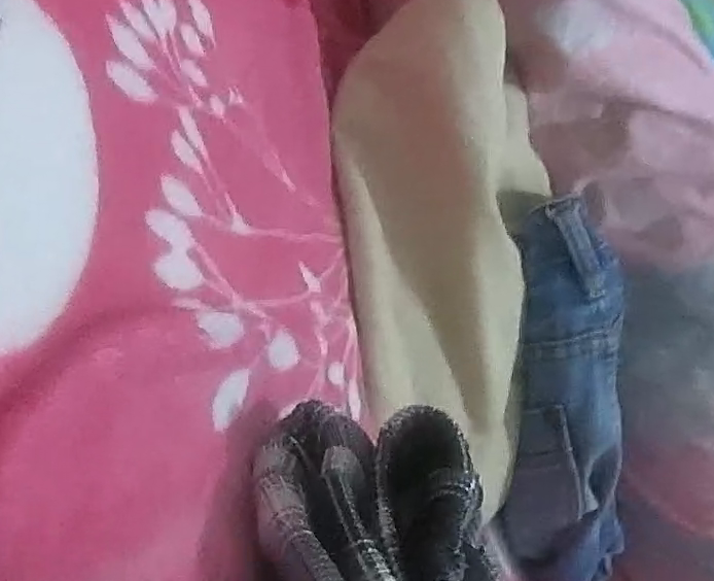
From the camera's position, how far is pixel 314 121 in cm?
35.2

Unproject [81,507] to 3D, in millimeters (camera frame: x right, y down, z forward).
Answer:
(-52, 37, 132)

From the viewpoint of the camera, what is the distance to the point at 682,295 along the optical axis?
1.752 ft

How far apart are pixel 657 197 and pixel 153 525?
0.453m

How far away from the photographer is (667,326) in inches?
21.69

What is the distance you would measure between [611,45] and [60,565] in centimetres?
43.0

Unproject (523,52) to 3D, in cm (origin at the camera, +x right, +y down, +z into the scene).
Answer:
(9.5, -14.7, 44.6)

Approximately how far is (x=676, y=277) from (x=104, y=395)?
47.5 cm

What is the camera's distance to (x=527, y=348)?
0.399m

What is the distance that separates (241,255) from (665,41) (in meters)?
0.359

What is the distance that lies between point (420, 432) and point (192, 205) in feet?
0.302

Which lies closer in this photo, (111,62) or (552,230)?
(111,62)

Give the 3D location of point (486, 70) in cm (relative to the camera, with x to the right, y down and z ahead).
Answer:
(6.0, -11.0, 36.8)

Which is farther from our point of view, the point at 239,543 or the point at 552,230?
the point at 552,230

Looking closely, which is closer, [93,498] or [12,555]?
[12,555]

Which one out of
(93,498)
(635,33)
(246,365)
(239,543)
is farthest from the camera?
(635,33)

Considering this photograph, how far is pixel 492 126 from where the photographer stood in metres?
0.365

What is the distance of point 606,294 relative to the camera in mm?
405

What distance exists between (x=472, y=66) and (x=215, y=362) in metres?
0.228

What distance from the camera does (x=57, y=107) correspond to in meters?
0.165

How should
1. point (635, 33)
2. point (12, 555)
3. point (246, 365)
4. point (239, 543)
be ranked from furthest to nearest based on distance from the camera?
point (635, 33) > point (246, 365) > point (239, 543) > point (12, 555)

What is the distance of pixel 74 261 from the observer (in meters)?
0.159

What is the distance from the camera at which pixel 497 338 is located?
36.7 centimetres
